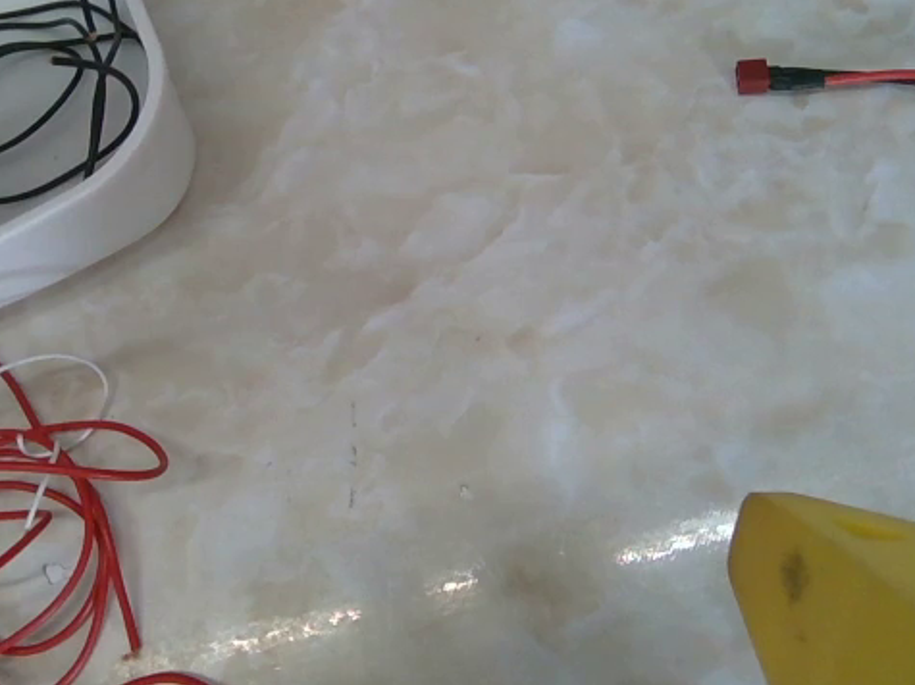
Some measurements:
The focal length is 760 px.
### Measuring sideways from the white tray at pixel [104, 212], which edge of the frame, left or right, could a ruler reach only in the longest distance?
right

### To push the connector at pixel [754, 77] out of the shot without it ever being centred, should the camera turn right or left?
left

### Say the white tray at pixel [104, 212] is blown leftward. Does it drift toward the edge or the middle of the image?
the edge

